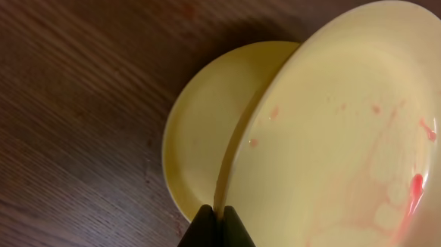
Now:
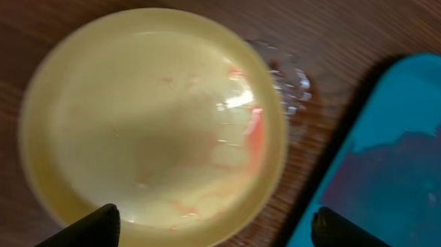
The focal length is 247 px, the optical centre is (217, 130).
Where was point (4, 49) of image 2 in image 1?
[154, 49]
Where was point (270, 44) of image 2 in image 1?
hidden
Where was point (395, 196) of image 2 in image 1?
hidden
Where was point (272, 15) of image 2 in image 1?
hidden
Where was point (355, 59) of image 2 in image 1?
hidden
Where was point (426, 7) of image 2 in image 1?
out of view
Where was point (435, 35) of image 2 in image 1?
out of view
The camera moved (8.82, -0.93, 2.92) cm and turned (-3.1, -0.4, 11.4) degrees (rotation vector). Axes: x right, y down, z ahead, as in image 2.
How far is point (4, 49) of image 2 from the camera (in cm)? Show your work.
Match in image 1: (154, 49)
Lens distortion: small
Without the rotation = (154, 49) rotated by (3.1, 0.4, -11.4) degrees = (138, 48)
Shift in x = 138 - 4 = 134 px
Pixels from centre = 138 - 217 = -79 px
Depth = (focal length * move right - pixels from centre * move ahead) / shift = (247 * 8.82 - (-79) * 2.92) / 134 = (2178.54 - (-230.68)) / 134 = 2409.22 / 134 = 18.0 cm
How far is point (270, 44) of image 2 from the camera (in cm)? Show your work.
Match in image 1: hidden, so can't triangulate
Estimated depth ≈ 20.5 cm
